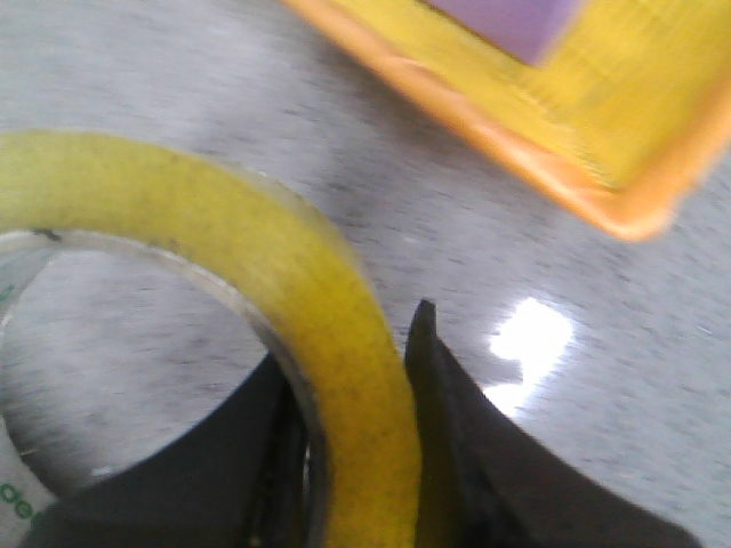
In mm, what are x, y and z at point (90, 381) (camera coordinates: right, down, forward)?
(-125, 61, 257)

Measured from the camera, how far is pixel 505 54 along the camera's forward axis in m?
0.230

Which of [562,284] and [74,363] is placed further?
[74,363]

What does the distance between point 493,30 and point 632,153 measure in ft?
0.250

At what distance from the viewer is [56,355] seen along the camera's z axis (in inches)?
10.22

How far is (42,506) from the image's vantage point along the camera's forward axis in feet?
0.687

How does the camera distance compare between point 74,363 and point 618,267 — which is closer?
point 618,267

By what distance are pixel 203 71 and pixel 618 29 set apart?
0.181 meters

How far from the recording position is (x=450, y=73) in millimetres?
180

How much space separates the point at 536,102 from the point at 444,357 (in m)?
0.151

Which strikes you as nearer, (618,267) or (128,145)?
(128,145)

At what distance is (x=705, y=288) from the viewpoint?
0.231m

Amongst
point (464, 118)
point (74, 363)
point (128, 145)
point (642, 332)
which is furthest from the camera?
point (74, 363)

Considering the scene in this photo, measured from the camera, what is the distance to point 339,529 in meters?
0.089

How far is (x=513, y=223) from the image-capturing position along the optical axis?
242 millimetres

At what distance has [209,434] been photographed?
0.251 ft

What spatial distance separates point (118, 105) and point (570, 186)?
210mm

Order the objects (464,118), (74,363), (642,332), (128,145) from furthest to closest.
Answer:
(74,363) → (642,332) → (464,118) → (128,145)

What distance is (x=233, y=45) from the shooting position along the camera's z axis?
0.862 ft

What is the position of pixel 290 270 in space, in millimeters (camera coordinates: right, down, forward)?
(-12, 3, 86)

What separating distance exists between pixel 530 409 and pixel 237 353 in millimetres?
129

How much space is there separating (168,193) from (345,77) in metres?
0.187

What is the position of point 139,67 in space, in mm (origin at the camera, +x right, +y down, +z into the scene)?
(-107, -86, 267)
